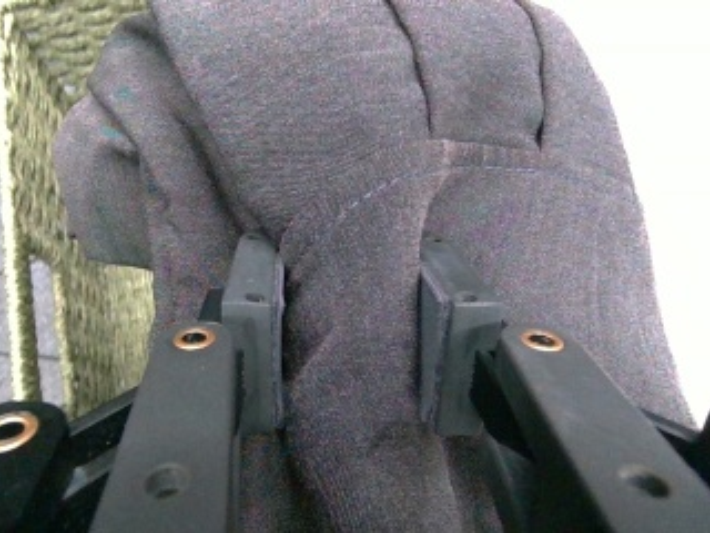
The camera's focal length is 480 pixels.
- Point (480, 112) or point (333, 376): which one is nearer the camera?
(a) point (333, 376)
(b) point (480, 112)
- (a)
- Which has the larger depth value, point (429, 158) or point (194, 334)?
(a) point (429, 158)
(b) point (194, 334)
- (a)
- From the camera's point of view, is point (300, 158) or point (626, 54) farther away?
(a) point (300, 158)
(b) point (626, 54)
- (b)
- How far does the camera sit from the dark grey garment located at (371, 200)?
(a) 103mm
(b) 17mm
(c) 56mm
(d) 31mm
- (a)
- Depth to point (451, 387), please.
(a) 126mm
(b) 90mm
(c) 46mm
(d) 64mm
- (b)
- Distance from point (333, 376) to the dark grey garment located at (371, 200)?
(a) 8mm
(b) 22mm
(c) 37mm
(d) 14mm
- (c)
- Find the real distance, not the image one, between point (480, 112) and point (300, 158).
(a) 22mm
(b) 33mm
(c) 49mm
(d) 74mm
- (c)
